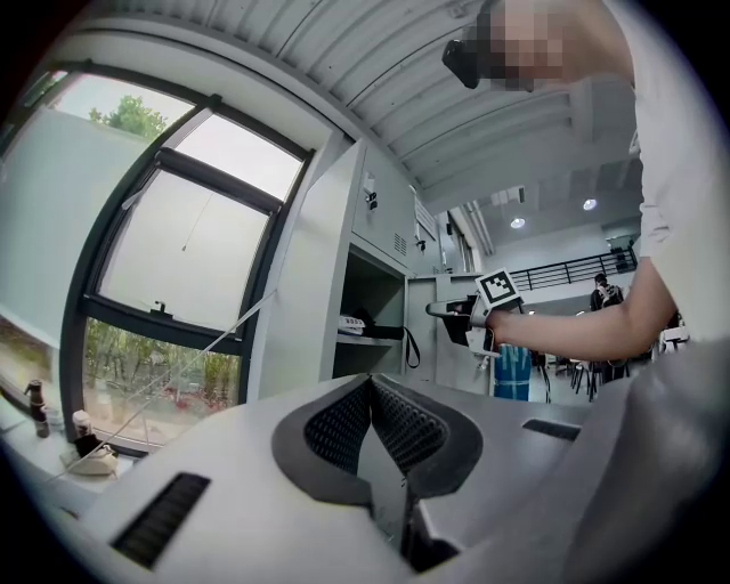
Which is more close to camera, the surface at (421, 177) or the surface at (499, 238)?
Checking the surface at (421, 177) against the surface at (499, 238), the one with less depth is the surface at (421, 177).

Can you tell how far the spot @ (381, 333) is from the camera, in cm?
The range from the camera to the spot @ (381, 333) is 45.9 cm.

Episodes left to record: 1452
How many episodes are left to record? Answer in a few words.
1452 episodes

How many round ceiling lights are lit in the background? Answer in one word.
Two

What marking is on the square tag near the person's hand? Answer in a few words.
A black and white block pattern

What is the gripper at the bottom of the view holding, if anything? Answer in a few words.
Nothing, it's empty

